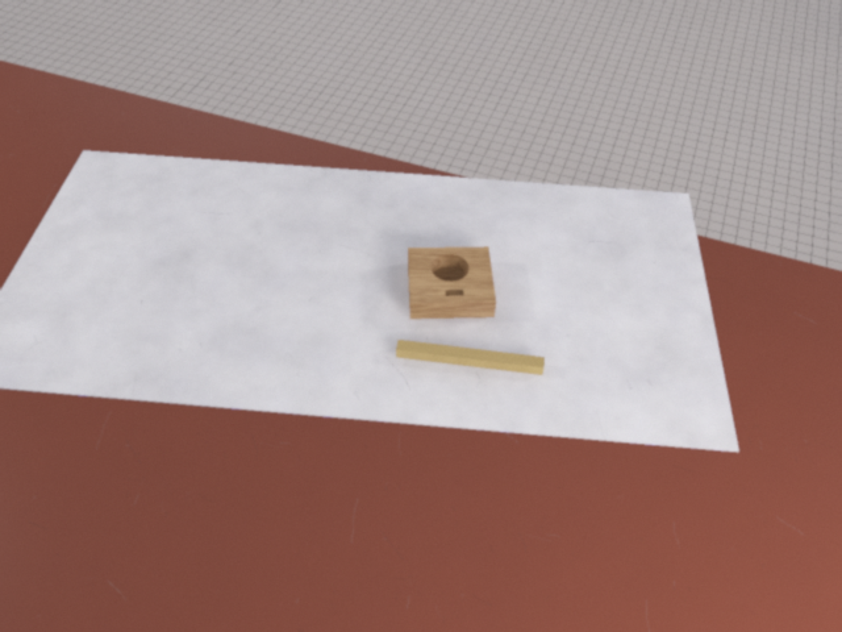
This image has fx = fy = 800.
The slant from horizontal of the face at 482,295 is 3 degrees.
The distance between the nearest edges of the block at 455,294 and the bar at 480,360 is 3.4 centimetres.
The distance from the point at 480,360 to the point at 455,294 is 7.5 centimetres.
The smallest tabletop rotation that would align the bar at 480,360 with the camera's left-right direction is 8 degrees.
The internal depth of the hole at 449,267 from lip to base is 1.7 centimetres.
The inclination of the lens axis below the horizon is 49 degrees.
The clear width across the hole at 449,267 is 3.6 centimetres.
